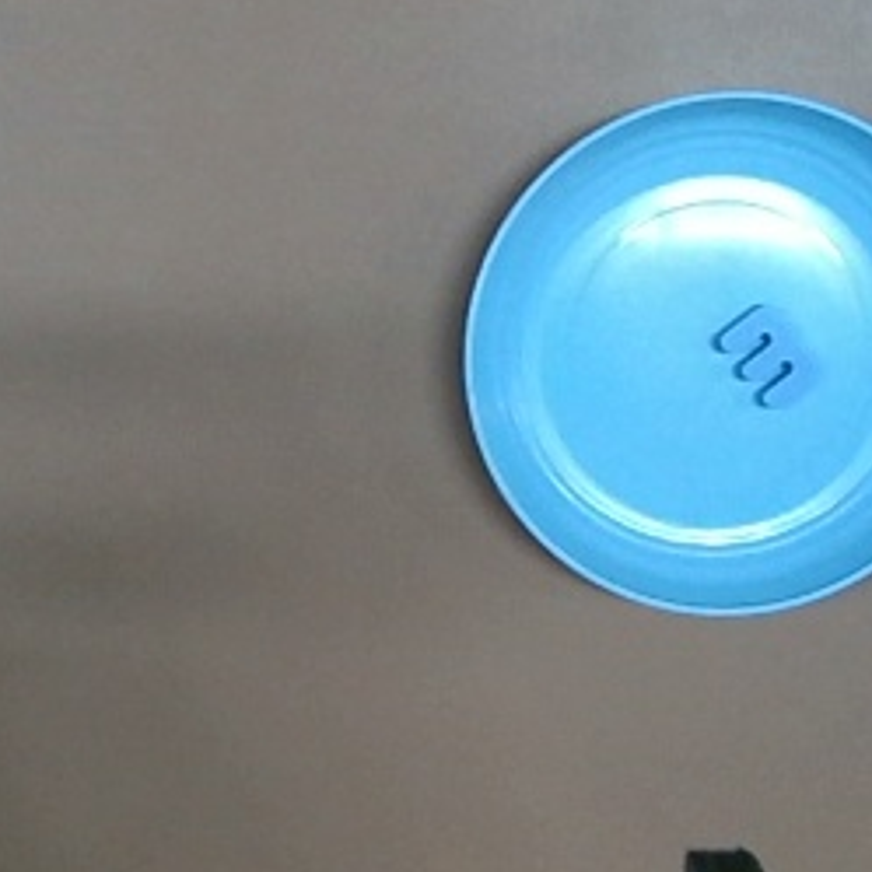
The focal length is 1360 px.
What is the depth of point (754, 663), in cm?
54.6
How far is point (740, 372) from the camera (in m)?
0.523
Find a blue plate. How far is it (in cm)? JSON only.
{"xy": [733, 341], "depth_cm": 52.0}
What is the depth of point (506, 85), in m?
0.520
